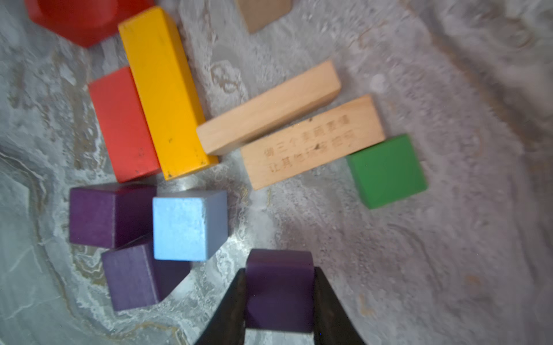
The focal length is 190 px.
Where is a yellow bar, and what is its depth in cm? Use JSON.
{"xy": [150, 37], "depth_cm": 11.2}
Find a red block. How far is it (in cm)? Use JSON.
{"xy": [114, 95], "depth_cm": 11.6}
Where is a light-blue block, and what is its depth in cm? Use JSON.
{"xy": [191, 214], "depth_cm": 9.8}
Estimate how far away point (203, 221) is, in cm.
9.7
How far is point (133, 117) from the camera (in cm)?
11.6
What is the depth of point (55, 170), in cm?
14.0
